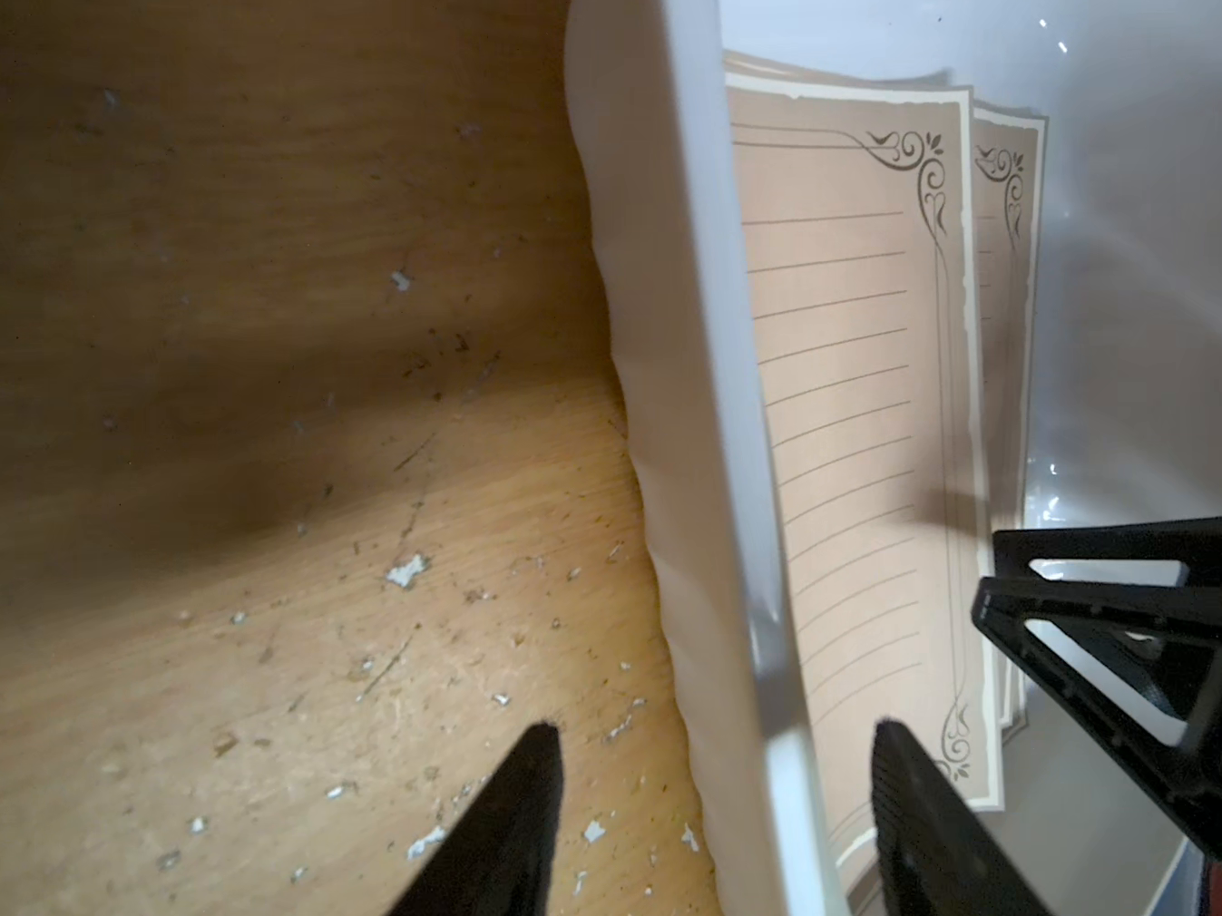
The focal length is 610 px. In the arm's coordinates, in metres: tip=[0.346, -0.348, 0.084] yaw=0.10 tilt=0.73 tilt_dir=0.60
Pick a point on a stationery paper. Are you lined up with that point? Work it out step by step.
Stationery paper: at (838, 419)
Spot straight below the gripper: (532, 596)
Error right in the picture ≈ 0.100 m
Error up in the picture ≈ 0.031 m
Picture right, in the arm's axes = (cos(yaw), sin(yaw)) = (cos(0.10), sin(0.10)) = (0.995, 0.100)
Picture up, in the arm's axes = (-sin(yaw), cos(yaw)) = (-0.100, 0.995)
Move = error right × picture right + error up × picture up = 0.100 × (0.995, 0.100) + 0.031 × (-0.100, 0.995) = (0.096, 0.041) m
New position = tip + move = (0.346, -0.348) + (0.096, 0.041) = (0.442, -0.307) m
Distance to move = √(0.096² + 0.041²) = 0.104 m
Lined up (within 0.02 m)? 0.104 ≥ 0.02, so no
